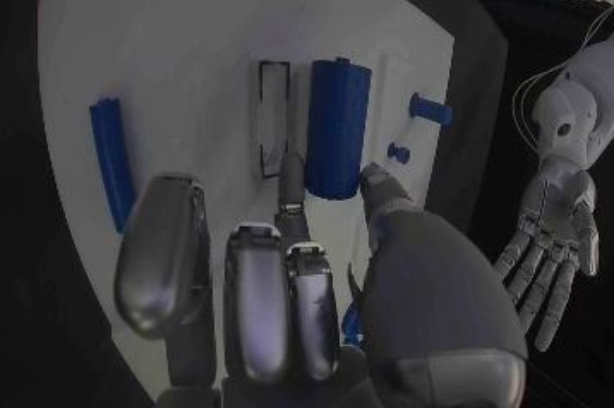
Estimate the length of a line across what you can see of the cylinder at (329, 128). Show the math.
True span: about 3.0 cm
Endpoints: (309, 126), (364, 132)
Span in pixels = sqrt((364 - 309)^2 + (132 - 126)^2) = 55 px
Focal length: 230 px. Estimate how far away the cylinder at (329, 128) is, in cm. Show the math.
Distance from the camera = focal length * true span / span in pixels = 230 * 3.0 / 55 = 12.5 cm
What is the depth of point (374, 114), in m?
0.200
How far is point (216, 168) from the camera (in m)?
0.119
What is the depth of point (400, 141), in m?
0.235
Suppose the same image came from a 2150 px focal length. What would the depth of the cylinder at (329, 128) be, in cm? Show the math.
Distance from the camera = focal length * true span / span in pixels = 2150 * 3.0 / 55 = 117.3 cm
